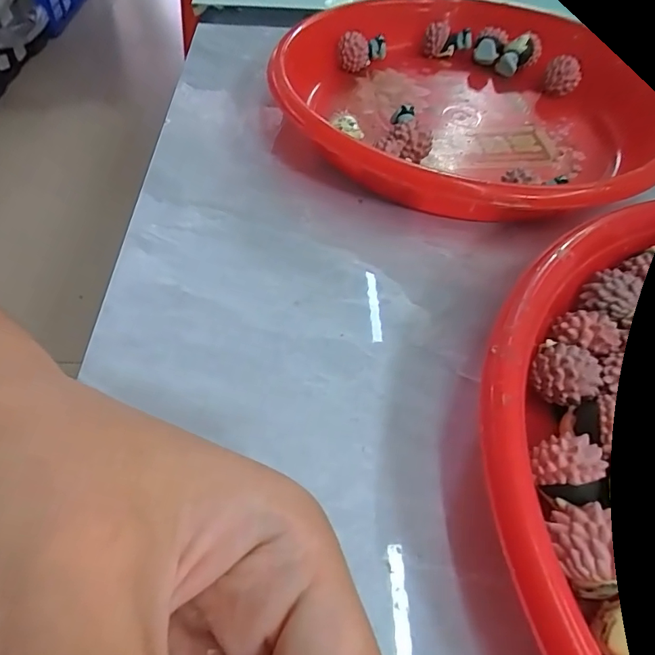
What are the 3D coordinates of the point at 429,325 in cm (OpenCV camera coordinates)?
(3.7, -0.1, 17.6)

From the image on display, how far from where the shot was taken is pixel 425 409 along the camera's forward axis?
0.15 meters

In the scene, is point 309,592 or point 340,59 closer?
point 309,592

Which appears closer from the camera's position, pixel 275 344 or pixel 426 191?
pixel 275 344

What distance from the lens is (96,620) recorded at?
0.214 feet

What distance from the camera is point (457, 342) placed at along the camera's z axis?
0.17m

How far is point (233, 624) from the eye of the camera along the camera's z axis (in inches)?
3.27

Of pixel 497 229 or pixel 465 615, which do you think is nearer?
pixel 465 615

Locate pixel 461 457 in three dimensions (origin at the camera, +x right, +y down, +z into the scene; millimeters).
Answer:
(40, 39, 144)

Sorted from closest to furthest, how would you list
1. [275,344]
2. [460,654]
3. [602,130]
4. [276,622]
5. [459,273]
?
1. [276,622]
2. [460,654]
3. [275,344]
4. [459,273]
5. [602,130]

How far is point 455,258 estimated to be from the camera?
0.648 ft

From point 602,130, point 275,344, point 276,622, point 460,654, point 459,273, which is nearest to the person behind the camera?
point 276,622

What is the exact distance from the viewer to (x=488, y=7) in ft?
0.97

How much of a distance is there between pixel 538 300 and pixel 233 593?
0.395 ft

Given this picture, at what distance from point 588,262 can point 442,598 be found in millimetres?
120

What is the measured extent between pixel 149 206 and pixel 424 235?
0.391 ft

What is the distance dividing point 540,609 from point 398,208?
0.534 feet

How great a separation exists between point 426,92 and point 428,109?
20mm

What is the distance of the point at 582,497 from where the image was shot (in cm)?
12.4

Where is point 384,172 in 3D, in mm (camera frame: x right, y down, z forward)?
(23, -63, 197)

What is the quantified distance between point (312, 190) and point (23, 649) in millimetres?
192

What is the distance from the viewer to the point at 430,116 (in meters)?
0.27

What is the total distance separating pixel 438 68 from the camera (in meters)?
0.30
